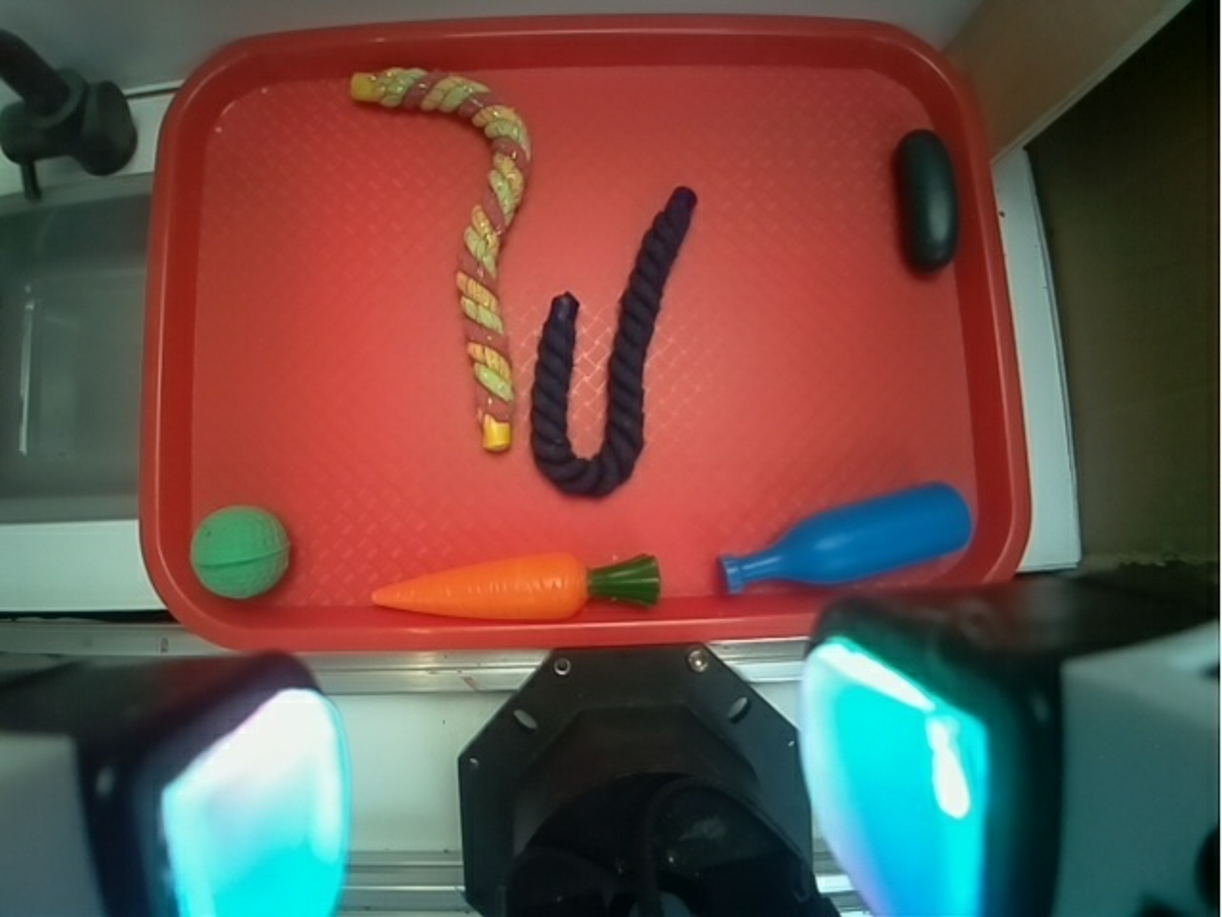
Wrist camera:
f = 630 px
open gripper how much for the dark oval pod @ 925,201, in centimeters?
2.7
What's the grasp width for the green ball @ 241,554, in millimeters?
43
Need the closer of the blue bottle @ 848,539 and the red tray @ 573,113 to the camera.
blue bottle
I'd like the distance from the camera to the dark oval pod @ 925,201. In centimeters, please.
29.7
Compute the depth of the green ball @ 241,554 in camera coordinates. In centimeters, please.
27.3
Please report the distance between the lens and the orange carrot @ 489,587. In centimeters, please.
27.7
